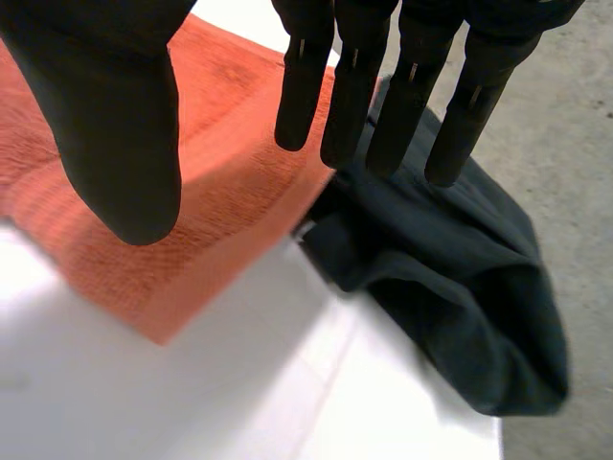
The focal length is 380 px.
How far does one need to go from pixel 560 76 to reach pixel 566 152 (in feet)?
0.371

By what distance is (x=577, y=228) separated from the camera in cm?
60.3

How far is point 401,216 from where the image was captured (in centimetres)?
22.2

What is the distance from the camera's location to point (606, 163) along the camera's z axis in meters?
0.554

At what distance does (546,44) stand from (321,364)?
22.70 inches

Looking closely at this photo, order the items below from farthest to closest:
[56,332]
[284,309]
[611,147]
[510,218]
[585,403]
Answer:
[585,403] → [611,147] → [510,218] → [284,309] → [56,332]

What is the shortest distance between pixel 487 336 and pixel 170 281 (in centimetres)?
15.8

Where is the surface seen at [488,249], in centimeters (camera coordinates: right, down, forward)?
(10.3, 1.3, 20.9)

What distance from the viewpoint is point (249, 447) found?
14.5 cm

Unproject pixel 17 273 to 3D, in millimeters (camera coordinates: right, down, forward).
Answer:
(-100, 16, 130)

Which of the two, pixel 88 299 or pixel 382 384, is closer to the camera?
pixel 88 299

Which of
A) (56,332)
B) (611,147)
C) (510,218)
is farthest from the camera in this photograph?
(611,147)

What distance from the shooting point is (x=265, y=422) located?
156 millimetres

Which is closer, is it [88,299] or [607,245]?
[88,299]

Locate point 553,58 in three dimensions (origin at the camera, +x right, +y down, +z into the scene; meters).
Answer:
(0.356, -0.239, 0.532)

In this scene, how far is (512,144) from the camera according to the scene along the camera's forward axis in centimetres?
59.4

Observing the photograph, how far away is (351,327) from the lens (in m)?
0.224

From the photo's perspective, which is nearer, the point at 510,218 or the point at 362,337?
the point at 362,337

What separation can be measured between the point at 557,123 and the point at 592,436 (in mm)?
621

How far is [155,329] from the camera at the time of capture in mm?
146

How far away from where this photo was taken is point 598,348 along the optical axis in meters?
0.663

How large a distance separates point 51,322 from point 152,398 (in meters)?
0.044

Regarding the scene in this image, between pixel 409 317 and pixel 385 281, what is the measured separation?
2.7 cm
